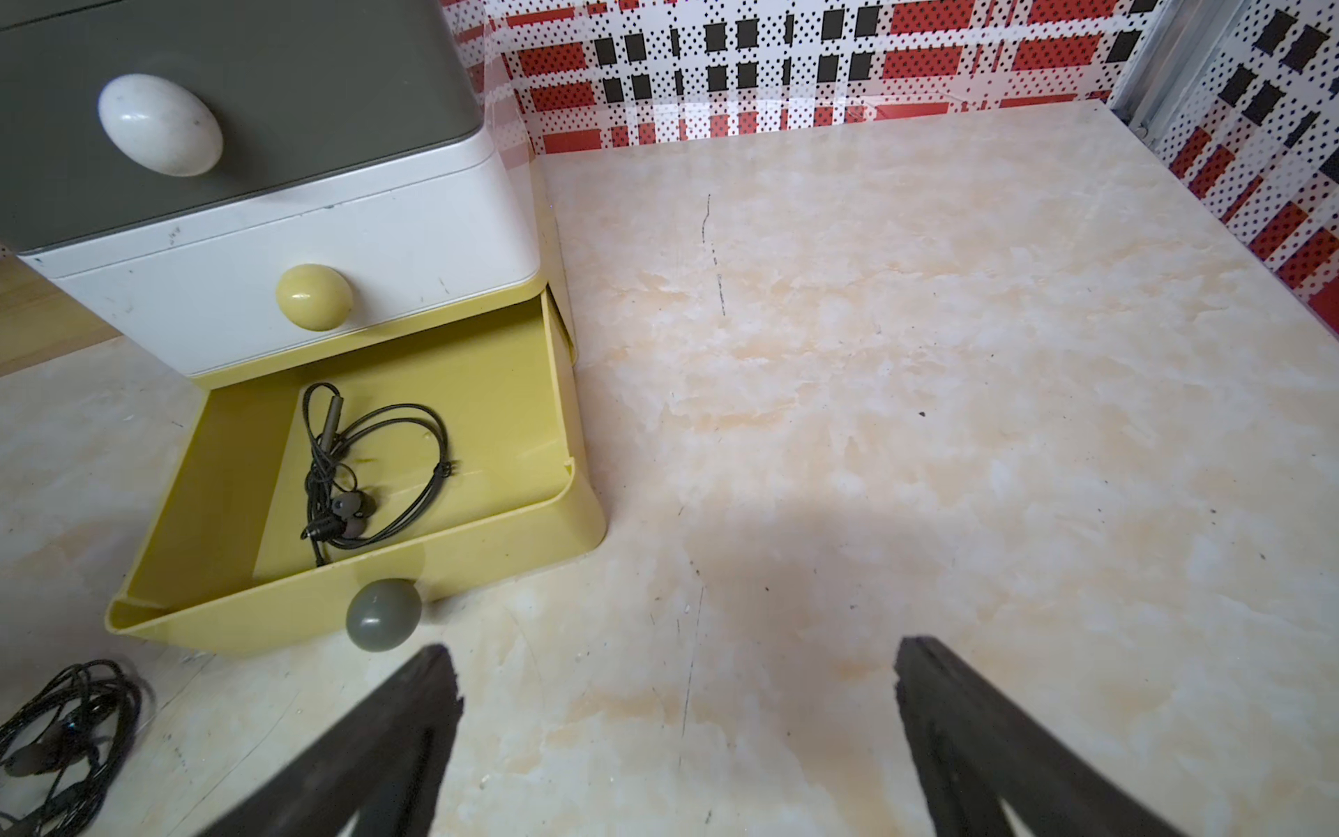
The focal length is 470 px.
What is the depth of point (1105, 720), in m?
0.183
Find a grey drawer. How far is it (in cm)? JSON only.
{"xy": [332, 85], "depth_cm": 17.7}
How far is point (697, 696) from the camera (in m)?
0.205
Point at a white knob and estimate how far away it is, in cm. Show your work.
Location: (160, 123)
Edge pixels: (140, 165), (180, 85)
Apparent size = sqrt((180 - 140)**2 + (165 - 85)**2) = 89 px
Real size ~ 2.9 cm
Depth = focal length * real size / apparent size = 470 * 2.9 / 89 = 15.3 cm
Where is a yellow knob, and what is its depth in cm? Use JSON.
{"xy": [314, 294], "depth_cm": 21.3}
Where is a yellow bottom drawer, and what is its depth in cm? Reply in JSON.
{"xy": [188, 588], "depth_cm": 22.4}
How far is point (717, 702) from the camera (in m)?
0.203
